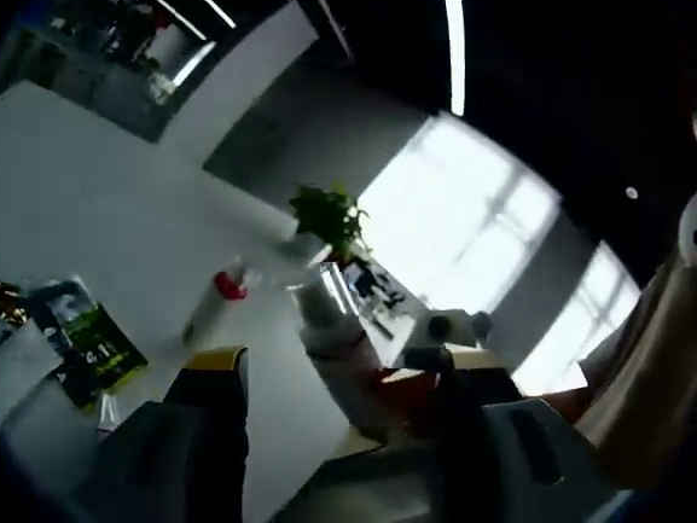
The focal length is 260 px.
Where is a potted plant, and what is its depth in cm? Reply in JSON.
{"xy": [327, 215], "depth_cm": 106.3}
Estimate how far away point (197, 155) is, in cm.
251.6
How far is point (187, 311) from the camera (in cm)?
35.0
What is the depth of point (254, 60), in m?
2.116
